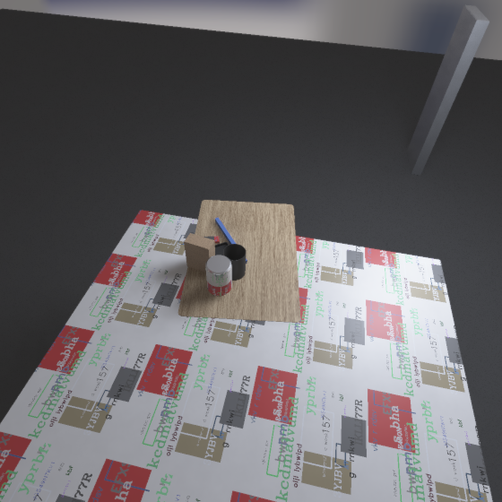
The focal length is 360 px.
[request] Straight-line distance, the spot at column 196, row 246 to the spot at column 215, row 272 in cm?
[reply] 11.5 centimeters.
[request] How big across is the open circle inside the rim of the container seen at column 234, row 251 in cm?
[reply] 6.7 centimeters.
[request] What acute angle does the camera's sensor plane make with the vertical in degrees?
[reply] 47°.
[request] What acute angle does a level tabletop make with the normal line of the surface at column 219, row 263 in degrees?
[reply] 90°.
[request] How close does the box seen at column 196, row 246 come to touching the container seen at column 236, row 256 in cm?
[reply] 3.3 centimeters.
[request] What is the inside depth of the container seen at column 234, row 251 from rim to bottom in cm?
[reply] 9.0 centimeters.
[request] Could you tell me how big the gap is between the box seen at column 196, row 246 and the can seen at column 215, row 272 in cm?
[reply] 2.4 centimeters.
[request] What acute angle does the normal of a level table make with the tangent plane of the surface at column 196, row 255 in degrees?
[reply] 0°.
